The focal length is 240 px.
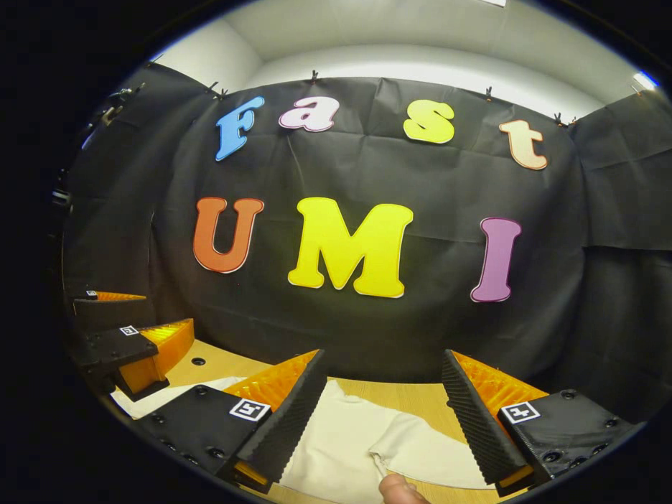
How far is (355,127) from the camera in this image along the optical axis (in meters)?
0.738

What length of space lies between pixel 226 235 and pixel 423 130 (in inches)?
33.23

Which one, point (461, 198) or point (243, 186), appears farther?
point (243, 186)

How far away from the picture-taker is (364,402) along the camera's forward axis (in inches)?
20.66

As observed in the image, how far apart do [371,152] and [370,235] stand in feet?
1.092

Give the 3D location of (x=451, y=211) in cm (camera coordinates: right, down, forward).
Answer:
(36.2, -15.2, 65.7)

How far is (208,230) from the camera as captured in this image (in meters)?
0.813

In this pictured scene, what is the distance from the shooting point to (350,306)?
2.313ft

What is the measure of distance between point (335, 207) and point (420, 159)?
0.343 m

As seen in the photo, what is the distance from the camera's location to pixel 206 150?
0.833m

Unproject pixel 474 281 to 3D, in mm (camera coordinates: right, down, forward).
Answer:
(433, 107, 631)

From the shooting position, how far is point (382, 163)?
71.1 cm

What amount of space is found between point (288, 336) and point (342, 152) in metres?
0.737

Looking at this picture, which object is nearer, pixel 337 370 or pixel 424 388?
pixel 424 388

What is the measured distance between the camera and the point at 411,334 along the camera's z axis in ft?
2.202

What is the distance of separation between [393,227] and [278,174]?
0.451 meters

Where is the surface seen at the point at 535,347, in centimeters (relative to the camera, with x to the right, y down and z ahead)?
(73.9, 42.1, 56.0)

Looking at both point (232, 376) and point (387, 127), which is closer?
point (232, 376)

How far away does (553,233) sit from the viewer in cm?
56.4

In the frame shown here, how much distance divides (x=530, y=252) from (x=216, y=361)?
1.214m

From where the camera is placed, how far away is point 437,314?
2.145 feet
